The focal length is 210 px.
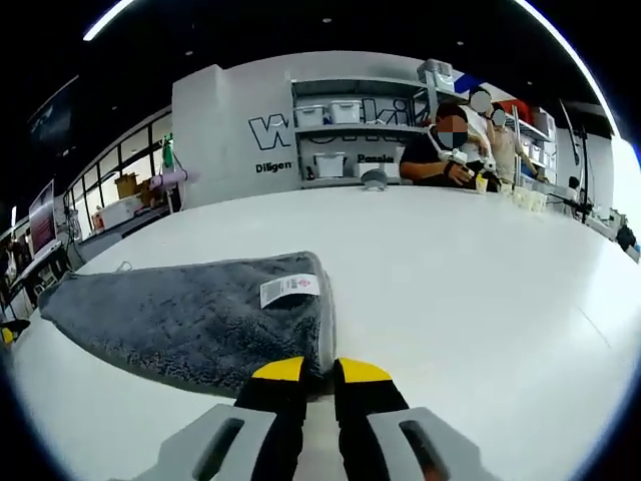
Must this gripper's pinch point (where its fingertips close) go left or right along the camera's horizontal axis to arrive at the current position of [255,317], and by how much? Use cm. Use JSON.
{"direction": "left", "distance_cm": 5.8}

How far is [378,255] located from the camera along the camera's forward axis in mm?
266

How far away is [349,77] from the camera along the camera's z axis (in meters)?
1.51

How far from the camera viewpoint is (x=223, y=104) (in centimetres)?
192.5

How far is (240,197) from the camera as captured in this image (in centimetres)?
248.9

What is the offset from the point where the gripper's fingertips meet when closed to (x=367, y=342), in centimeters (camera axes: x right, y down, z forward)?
(2.1, 0.4, 1.2)

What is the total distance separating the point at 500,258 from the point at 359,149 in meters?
2.52

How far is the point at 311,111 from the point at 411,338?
7.135ft

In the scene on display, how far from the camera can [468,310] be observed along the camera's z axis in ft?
0.49

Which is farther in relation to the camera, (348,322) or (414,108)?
(414,108)

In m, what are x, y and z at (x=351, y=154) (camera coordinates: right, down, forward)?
(0.365, -1.281, 2.372)

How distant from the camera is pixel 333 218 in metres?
0.45

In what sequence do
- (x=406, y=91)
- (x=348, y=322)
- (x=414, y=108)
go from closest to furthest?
(x=348, y=322) → (x=406, y=91) → (x=414, y=108)

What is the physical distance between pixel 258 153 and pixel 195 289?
2616mm

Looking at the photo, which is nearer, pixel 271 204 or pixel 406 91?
pixel 271 204

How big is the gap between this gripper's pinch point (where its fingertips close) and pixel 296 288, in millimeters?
59

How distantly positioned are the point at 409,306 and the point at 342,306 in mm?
59

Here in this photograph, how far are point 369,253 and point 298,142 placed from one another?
2294 millimetres

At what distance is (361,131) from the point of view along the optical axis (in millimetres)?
2229

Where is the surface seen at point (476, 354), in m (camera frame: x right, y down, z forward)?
(0.109, 0.068, 0.108)

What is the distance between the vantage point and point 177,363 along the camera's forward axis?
0.340ft

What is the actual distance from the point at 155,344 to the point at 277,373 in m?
0.11

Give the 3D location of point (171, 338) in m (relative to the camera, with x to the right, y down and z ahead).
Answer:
(-0.112, 0.060, 0.121)

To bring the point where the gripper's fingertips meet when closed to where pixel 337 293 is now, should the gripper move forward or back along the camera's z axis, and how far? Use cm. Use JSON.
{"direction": "forward", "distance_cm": 7.0}

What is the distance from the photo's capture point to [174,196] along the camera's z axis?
84.56 inches

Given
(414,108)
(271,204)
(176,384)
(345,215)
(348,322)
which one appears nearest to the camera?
(176,384)
